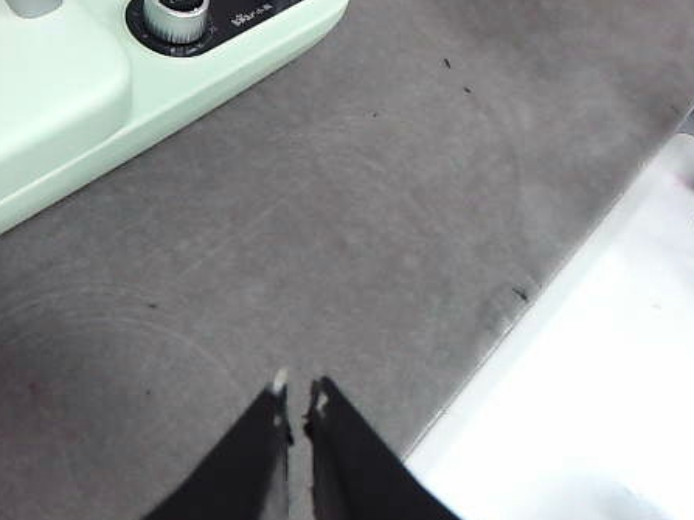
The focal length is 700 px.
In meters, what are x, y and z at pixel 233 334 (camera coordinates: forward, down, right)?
(0.365, 0.039, -0.059)

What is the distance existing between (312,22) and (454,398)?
0.228 meters

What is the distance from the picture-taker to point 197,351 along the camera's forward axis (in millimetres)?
355

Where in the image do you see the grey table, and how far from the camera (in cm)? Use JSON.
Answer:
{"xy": [303, 202], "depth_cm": 41.7}

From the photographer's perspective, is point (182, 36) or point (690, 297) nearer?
point (182, 36)

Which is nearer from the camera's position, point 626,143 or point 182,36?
point 182,36

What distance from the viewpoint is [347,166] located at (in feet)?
1.444

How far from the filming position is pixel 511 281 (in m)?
0.440

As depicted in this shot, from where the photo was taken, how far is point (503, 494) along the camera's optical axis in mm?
372

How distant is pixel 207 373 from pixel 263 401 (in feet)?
0.815

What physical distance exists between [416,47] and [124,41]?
0.231m

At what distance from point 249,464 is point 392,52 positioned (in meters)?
0.447

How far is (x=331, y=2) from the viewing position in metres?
0.418

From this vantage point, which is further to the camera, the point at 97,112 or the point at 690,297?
the point at 690,297

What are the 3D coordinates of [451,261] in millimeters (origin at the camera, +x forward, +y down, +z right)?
(432, 1, 63)

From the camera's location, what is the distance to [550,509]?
376 mm

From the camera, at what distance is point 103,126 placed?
1.022 feet

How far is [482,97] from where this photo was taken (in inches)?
20.03
